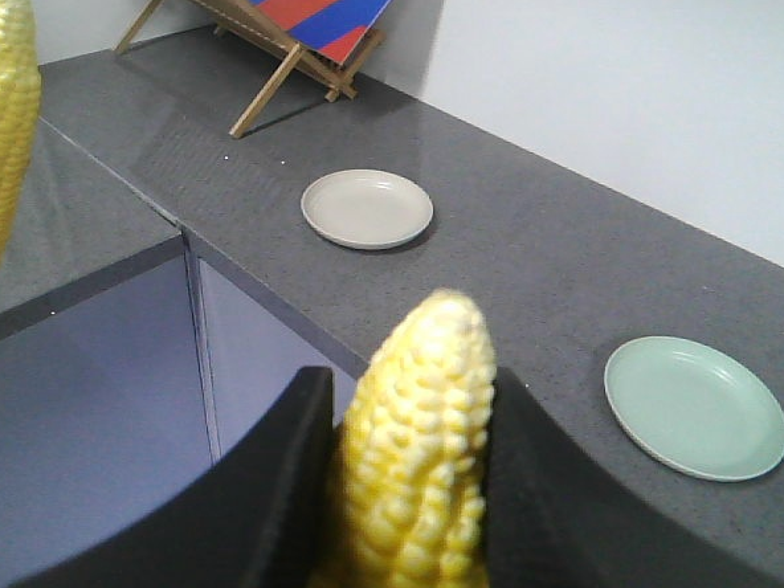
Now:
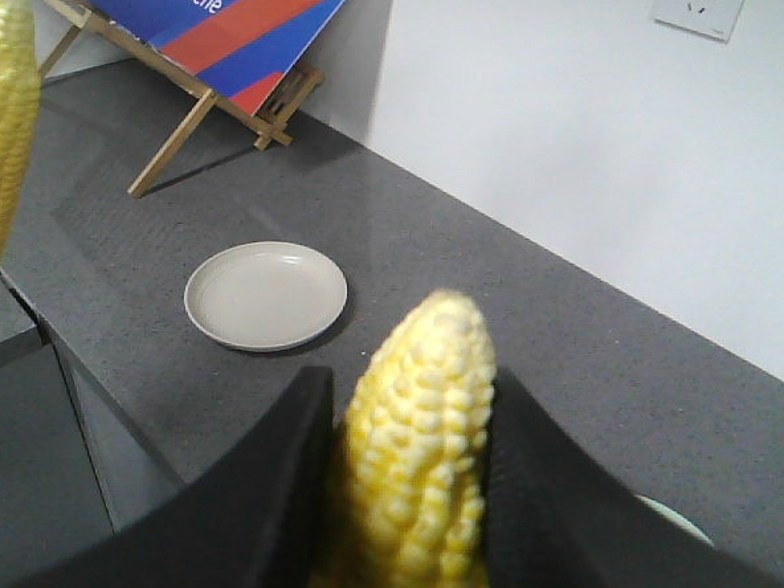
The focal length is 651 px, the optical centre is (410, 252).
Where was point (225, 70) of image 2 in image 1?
[313, 27]
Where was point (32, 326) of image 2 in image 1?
[179, 232]
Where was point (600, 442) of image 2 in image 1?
[652, 312]
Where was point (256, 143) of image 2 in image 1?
[327, 96]
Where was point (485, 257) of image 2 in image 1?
[539, 183]
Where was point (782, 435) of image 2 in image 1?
out of view
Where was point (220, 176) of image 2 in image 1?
[301, 123]
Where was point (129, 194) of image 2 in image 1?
[230, 135]
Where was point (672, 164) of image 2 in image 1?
[701, 95]
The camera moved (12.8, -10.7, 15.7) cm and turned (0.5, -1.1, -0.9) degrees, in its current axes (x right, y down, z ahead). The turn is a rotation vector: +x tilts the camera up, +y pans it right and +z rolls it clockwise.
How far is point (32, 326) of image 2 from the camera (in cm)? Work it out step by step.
Same point in image 1: (179, 232)
Lens distortion: small
Without the rotation = (179, 232) rotated by (-0.5, 1.1, 0.9) degrees = (193, 234)
Disparity in x = 193 - 32 = 161 px
Pixels from centre = 193 - 410 = -217 px
Depth = (focal length * move right - pixels from centre * move ahead) / disparity = (651 * 12.8 - (-217) * 15.7) / 161 = (8332.8 - (-3406.9)) / 161 = 11739.7 / 161 = 72.9 cm
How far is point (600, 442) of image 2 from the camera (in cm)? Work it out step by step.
Same point in image 1: (652, 312)
Lens distortion: small
Without the rotation = (652, 312) rotated by (-0.5, 1.1, 0.9) degrees = (666, 322)
Disparity in y = 322 - 442 = -120 px
Pixels from centre = 322 - 252 = 70 px
Depth = (focal length * move down - pixels from centre * move ahead) / disparity = (651 * (-10.7) - 70 * 15.7) / (-120) = (-6965.7 - 1099) / (-120) = -8064.7 / (-120) = 67.2 cm
